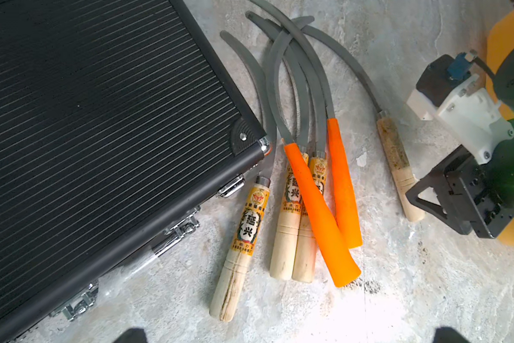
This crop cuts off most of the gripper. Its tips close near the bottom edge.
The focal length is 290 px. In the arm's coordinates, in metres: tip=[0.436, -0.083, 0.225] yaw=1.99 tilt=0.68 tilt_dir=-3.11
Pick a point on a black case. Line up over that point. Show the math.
Black case: pixel (61, 133)
Where the gripper would land: (229, 259)
Error right in the image ≈ -0.130 m
Error up in the image ≈ 0.095 m
Image right, in the arm's axes = (cos(yaw), sin(yaw)) = (cos(1.99), sin(1.99)) = (-0.407, 0.913)
Image up, in the arm's axes = (-sin(yaw), cos(yaw)) = (-0.913, -0.407)
Move = error right × image right + error up × image up = -0.130 × (-0.407, 0.913) + 0.095 × (-0.913, -0.407) = (-0.034, -0.157) m
Goal = tip + move = (0.436, -0.083) + (-0.034, -0.157) = (0.402, -0.240) m
Length of the move = √((-0.034)² + (-0.157)²) = 0.161 m
Lined up before moving (within 0.02 m)? 0.161 ≥ 0.02, so no
